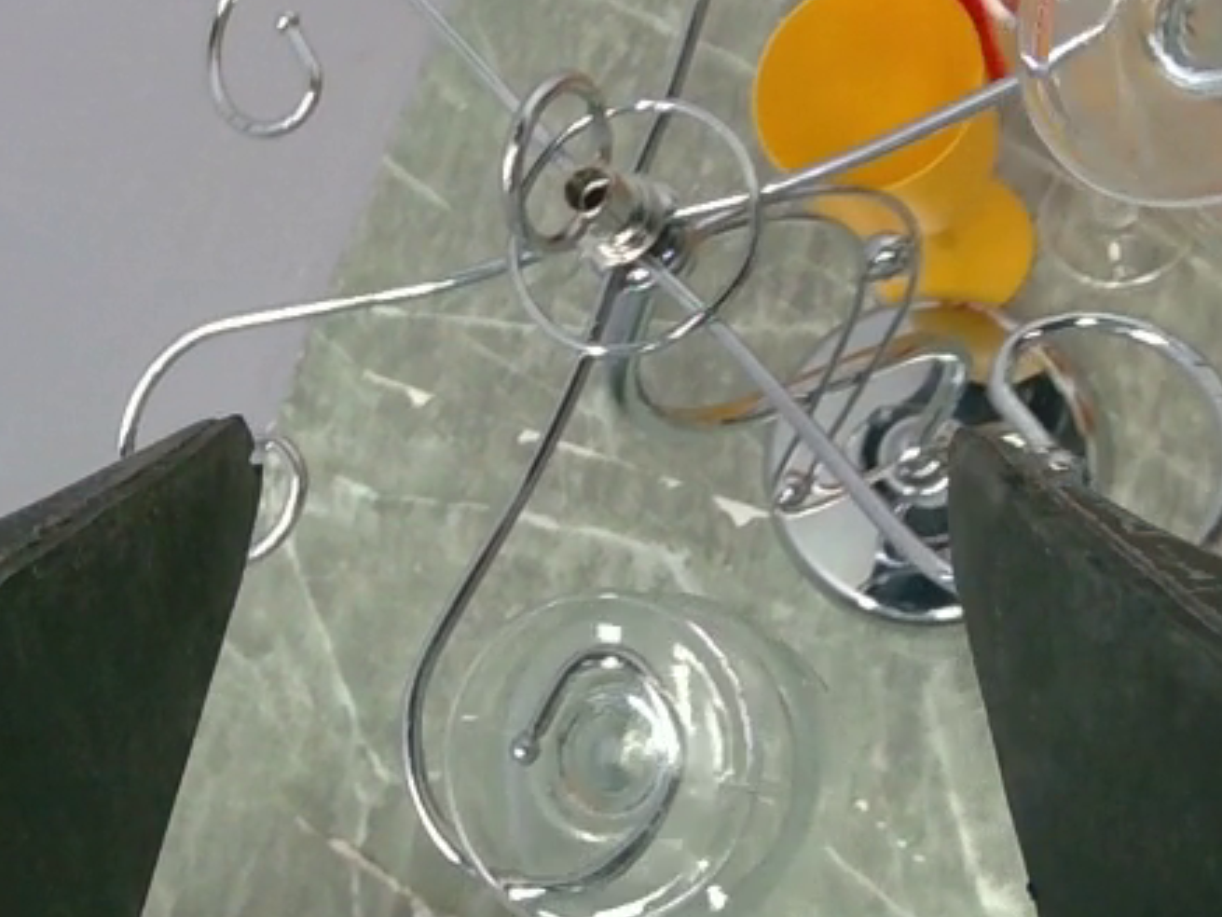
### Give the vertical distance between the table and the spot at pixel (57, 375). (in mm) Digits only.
135

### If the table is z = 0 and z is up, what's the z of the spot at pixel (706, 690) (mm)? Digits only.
0

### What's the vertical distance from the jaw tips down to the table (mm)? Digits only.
401

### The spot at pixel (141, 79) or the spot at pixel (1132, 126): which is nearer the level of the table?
spot at pixel (141, 79)

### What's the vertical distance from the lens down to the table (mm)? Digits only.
533

